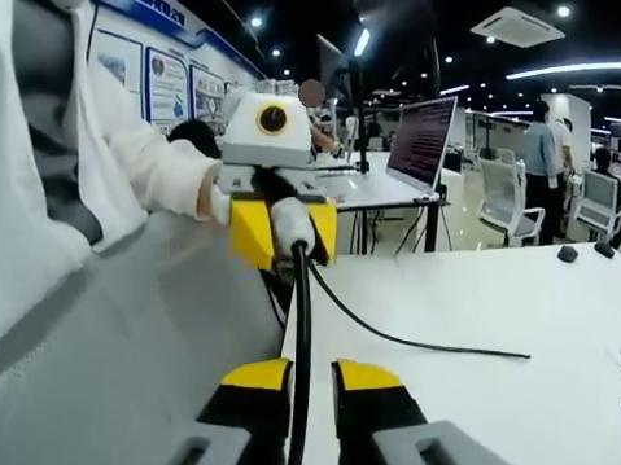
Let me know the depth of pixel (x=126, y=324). 19 centimetres.
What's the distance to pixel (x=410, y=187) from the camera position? 69 centimetres.
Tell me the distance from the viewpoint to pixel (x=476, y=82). 427 centimetres.
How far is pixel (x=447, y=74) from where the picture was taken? 437 centimetres.
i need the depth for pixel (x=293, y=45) 400 centimetres.
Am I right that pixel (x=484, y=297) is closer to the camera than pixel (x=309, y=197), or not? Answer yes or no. No.
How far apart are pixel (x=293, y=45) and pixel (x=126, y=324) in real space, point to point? 509 centimetres.
